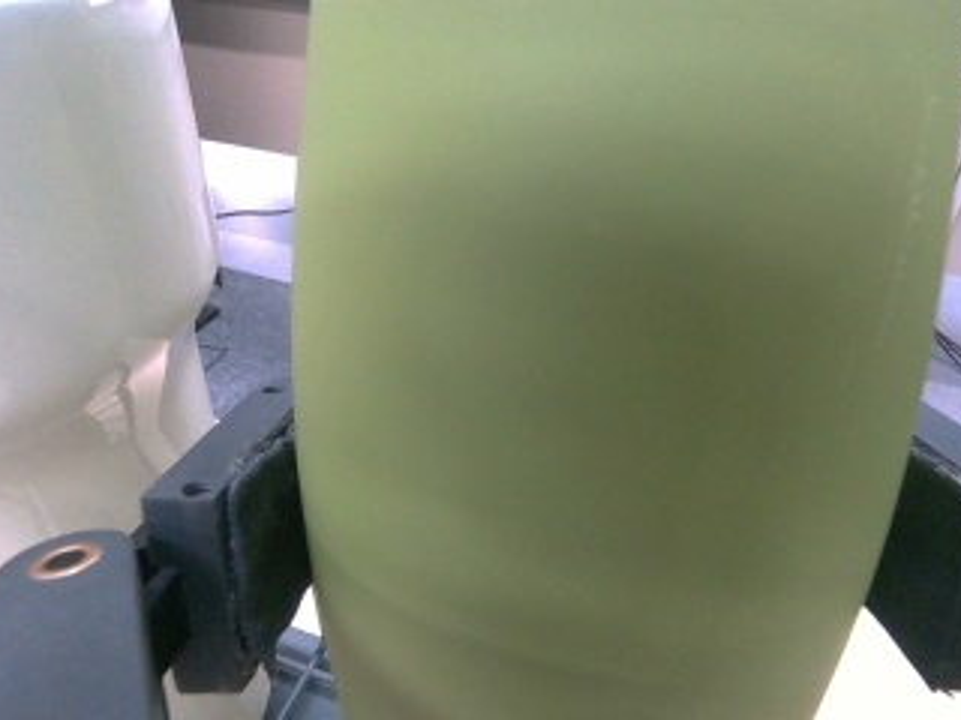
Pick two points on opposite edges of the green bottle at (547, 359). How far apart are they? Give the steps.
Physical span ≈ 5.8 cm
Opposite edges: (295, 359), (926, 359)
Apparent span = 926 - 295 = 631 px
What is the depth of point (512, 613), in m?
0.063
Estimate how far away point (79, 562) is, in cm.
6.3
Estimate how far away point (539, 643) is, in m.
0.064
